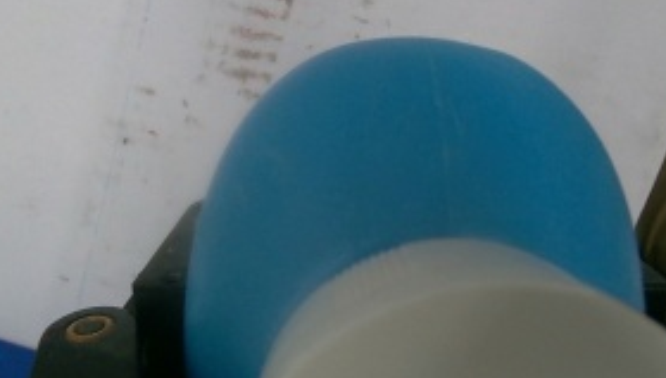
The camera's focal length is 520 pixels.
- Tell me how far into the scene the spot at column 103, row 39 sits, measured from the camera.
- 29.5 cm.
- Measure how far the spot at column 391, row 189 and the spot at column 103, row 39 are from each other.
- 26.9 cm.
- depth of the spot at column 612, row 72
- 29.3 cm.
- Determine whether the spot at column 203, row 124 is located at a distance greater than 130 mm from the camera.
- Yes.
